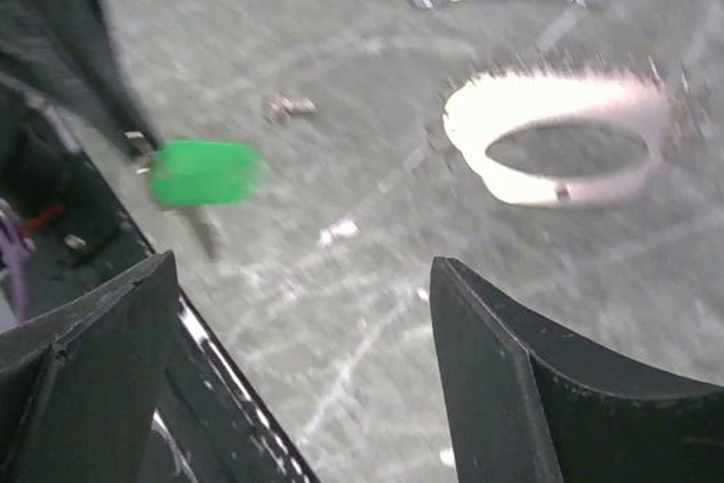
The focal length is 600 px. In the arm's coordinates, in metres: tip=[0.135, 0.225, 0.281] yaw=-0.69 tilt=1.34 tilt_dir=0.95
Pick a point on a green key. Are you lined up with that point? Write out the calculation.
Green key: pixel (204, 174)
Where the gripper would land if lowered vertically: (450, 406)
Gap right in the picture ~ -0.042 m
Gap up in the picture ~ 0.043 m
Picture right, in the arm's axes = (cos(yaw), sin(yaw)) = (cos(-0.69), sin(-0.69)) = (0.771, -0.637)
Picture up, in the arm's axes = (-sin(yaw), cos(yaw)) = (0.637, 0.771)
Move = gap right * picture right + gap up * picture up = -0.042 * (0.771, -0.637) + 0.043 * (0.637, 0.771) = (-0.005, 0.060) m
New position = tip + move = (0.135, 0.225) + (-0.005, 0.060) = (0.130, 0.285) m
Distance to move = sqrt((-0.005)**2 + 0.060**2) = 0.060 m
Lined up (within 0.02 m)? 0.060 >= 0.02, so no
